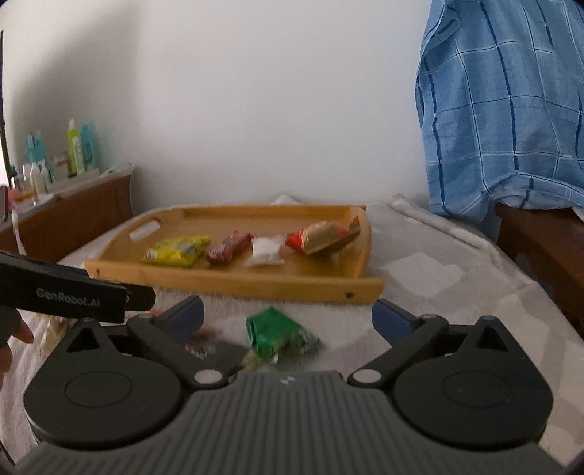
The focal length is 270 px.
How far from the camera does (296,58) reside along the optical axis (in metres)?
0.558

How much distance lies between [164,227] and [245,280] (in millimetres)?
273

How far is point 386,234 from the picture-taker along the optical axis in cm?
41.0

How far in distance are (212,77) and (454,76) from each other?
1.884 ft

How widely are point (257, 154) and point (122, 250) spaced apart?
1.395ft

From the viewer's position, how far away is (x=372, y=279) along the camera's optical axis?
23.5 cm

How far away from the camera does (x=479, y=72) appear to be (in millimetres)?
374

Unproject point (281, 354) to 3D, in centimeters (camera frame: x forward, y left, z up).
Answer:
(19.2, 0.6, -9.2)

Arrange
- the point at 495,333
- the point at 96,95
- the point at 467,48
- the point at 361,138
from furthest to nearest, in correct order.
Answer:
the point at 96,95
the point at 361,138
the point at 467,48
the point at 495,333

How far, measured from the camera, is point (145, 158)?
728mm

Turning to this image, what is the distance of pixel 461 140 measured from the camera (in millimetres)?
460

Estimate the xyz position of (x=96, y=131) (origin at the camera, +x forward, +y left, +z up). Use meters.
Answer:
(0.722, 0.664, 0.348)

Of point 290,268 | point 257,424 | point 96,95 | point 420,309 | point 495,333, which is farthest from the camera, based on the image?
point 96,95

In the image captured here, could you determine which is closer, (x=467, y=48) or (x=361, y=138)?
(x=467, y=48)

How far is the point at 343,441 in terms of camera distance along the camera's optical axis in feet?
0.122

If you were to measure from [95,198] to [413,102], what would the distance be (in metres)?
0.823

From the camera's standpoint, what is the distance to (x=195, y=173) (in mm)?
719

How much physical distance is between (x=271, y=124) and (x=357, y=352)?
0.578 m

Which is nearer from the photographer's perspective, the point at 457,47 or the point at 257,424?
the point at 257,424

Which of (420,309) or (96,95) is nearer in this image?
(420,309)

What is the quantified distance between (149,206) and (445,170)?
32.67 inches

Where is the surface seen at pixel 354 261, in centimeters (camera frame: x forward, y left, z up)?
(27.1, -6.6, -2.9)

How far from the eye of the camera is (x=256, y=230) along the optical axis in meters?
0.429
